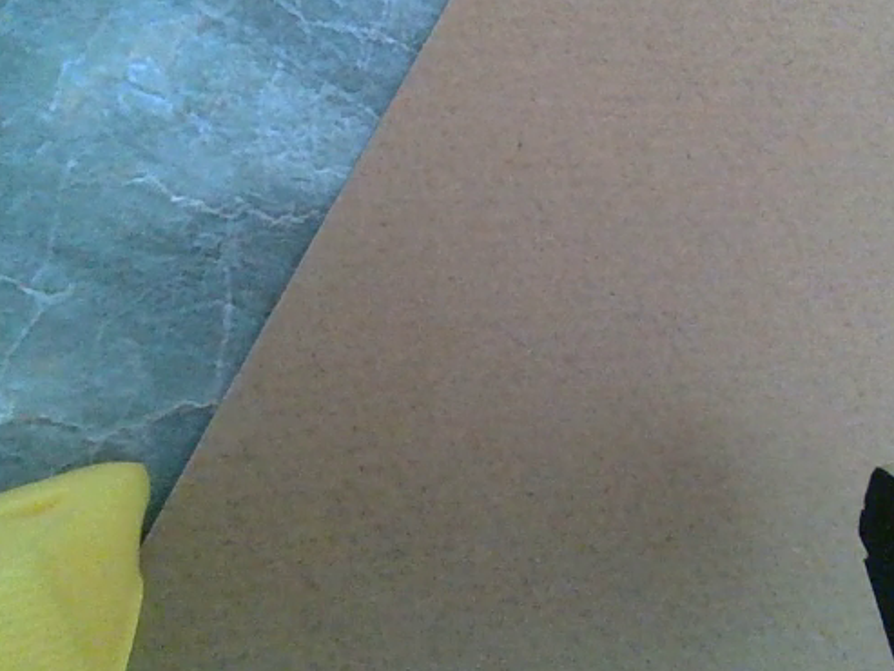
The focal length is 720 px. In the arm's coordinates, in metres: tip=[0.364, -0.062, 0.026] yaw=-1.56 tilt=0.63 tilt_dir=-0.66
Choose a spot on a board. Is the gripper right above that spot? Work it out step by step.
Board: pixel (601, 204)
Where the gripper would land: (487, 474)
Gap right in the image ≈ 0.019 m
Gap up in the image ≈ 0.042 m
Image right, in the arm's axes = (cos(yaw), sin(yaw)) = (cos(-1.56), sin(-1.56)) = (0.011, -1.000)
Image up, in the arm's axes = (-sin(yaw), cos(yaw)) = (1.000, 0.011)
Move = gap right · image right + gap up · image up = 0.019 · (0.011, -1.000) + 0.042 · (1.000, 0.011) = (0.042, -0.019) m
Goal = tip + move = (0.364, -0.062) + (0.042, -0.019) = (0.406, -0.081) m
Length of the move = √(0.042² + (-0.019)²) = 0.046 m
Lined up (within 0.02 m)? 0.046 ≥ 0.02, so no
